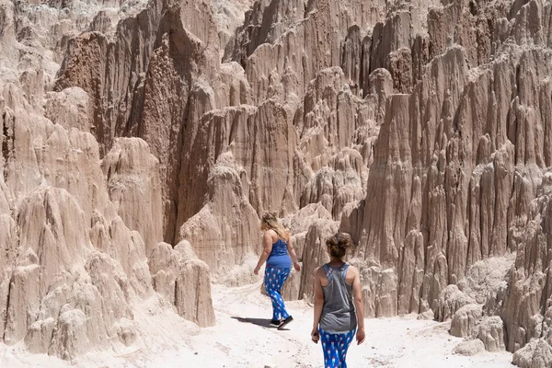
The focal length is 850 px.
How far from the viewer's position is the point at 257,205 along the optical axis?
84.3 ft

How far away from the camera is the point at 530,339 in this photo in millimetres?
13359

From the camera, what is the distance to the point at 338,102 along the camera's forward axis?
29.0m

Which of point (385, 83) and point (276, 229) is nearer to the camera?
point (276, 229)

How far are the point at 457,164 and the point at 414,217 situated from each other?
151 cm

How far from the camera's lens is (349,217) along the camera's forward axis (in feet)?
66.2

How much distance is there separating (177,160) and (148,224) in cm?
394

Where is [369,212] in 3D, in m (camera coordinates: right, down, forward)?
(2.16, 0.65, 19.58)

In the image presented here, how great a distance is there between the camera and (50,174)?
1652cm

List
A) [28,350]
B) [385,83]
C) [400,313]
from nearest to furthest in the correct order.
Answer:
1. [28,350]
2. [400,313]
3. [385,83]

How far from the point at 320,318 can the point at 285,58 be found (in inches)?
911

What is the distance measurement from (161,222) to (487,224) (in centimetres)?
1156

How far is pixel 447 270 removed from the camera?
17938 mm

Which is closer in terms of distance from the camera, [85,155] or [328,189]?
[85,155]

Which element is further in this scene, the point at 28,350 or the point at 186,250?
the point at 186,250

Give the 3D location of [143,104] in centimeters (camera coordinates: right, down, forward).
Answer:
(-463, -279, 2975)

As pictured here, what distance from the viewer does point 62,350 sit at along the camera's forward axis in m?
12.1

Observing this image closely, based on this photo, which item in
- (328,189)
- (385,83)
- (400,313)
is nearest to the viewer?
(400,313)

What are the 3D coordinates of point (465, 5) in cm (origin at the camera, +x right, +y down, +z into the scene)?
(650, -612, 2916)

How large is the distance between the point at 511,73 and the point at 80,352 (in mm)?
11537

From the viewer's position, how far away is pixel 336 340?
9.27 m

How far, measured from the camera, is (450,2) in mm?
30938

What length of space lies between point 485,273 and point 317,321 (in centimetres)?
901
